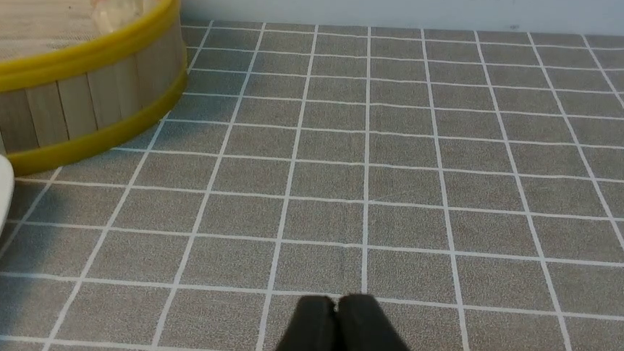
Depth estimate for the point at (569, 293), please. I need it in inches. 13.0
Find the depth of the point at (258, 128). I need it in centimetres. 45.4
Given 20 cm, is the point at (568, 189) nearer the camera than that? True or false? False.
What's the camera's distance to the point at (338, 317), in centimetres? 10.4
